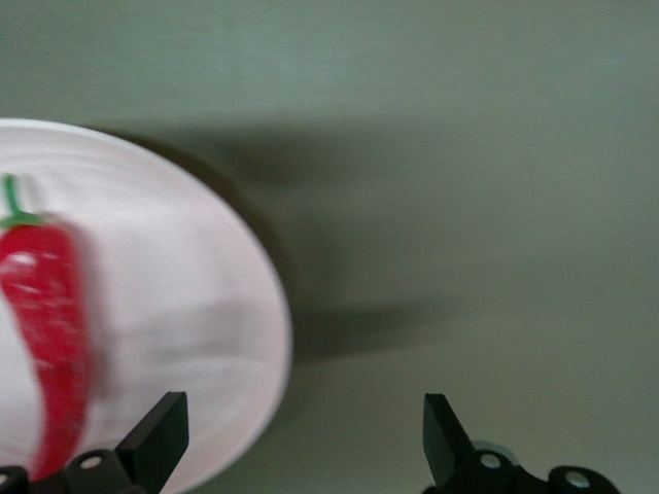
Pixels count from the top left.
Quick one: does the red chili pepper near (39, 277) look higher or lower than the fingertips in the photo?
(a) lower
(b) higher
(b) higher

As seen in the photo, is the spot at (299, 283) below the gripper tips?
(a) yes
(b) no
(b) no

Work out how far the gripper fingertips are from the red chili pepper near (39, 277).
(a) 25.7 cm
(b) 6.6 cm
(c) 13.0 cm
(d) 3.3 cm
(c) 13.0 cm

